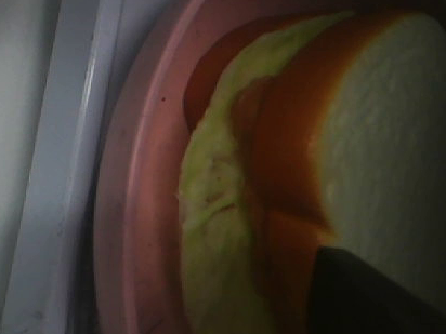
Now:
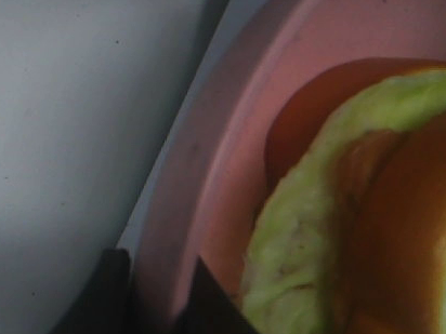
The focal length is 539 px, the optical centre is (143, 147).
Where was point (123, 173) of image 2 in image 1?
[1, 261]
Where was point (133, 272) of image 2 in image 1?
on the gripper
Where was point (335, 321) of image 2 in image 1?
moved
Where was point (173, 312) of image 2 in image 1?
on the gripper
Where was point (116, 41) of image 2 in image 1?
out of view
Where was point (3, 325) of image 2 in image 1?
out of view
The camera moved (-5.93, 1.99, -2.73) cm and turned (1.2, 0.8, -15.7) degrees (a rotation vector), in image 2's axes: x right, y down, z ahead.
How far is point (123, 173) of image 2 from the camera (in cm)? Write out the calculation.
Match in image 1: (1, 261)
Lens distortion: small
With the camera's turn undone = (1, 261) rotated by (-1.2, -0.8, 15.7) degrees = (-35, 229)
Parallax in x = -35 − 123 = -158 px
Pixels from centre = -35 − 143 = -178 px
Depth = (focal length × move right − pixels from centre × move ahead) / parallax = (539 × (-5.93) − (-178) × (-2.73)) / (-158) = (-3196.27 − 485.94) / (-158) = -3682.21 / (-158) = 23.3 cm
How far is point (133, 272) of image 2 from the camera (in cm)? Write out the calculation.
Match in image 1: it moves with the camera, so can't triangulate
Depth ≈ 10.3 cm
